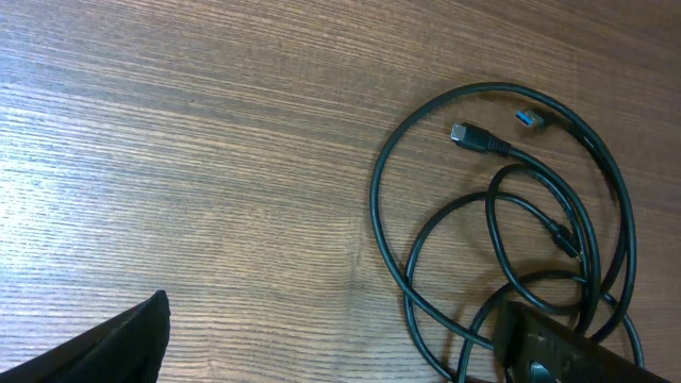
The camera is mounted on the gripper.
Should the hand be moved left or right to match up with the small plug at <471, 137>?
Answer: right
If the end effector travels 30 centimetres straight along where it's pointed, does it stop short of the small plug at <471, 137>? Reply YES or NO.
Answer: NO
